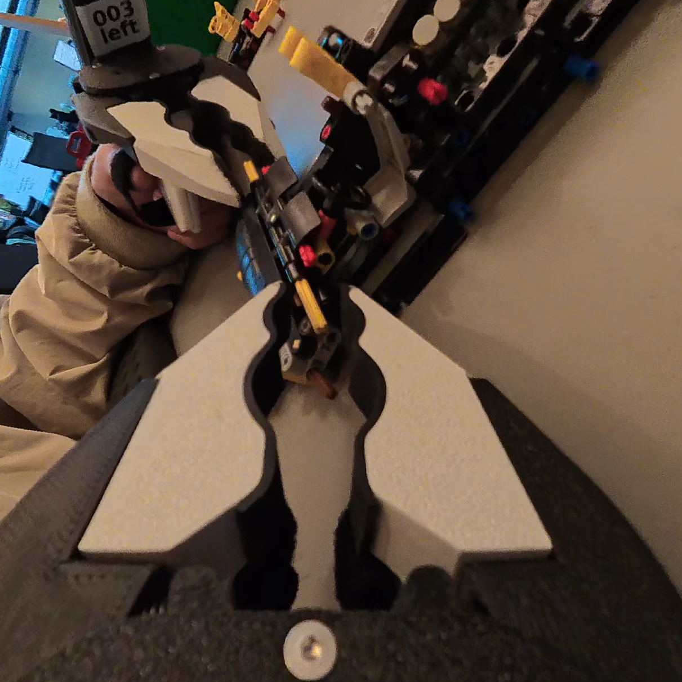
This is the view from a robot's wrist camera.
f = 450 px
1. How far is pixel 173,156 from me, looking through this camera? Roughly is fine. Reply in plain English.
Pixel 173,156 lies at roughly 0.21 meters from the camera.
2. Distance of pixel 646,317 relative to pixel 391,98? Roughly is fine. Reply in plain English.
A straight line from pixel 391,98 to pixel 646,317 would be 0.09 meters long.
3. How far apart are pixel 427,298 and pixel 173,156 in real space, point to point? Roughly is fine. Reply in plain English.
Taking depth into account, pixel 427,298 and pixel 173,156 are 0.14 meters apart.
